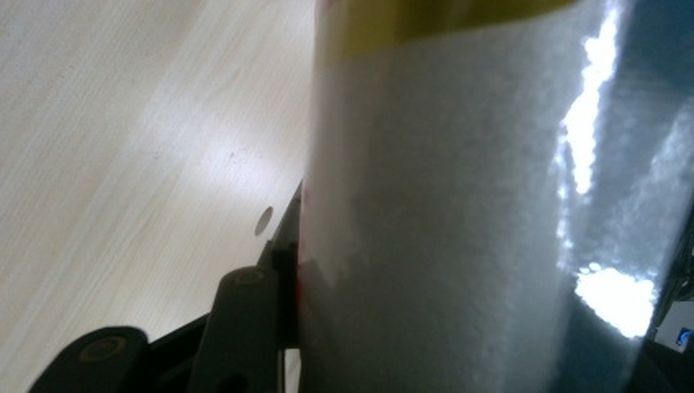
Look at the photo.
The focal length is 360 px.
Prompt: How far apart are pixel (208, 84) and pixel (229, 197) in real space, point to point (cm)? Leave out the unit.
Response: 15.5

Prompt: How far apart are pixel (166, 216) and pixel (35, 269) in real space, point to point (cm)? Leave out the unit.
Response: 10.2

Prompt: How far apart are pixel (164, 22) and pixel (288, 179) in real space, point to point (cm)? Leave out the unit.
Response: 37.9

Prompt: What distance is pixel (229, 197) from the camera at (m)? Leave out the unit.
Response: 0.393

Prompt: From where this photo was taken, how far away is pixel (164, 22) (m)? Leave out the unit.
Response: 0.202

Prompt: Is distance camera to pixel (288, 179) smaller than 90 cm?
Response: yes

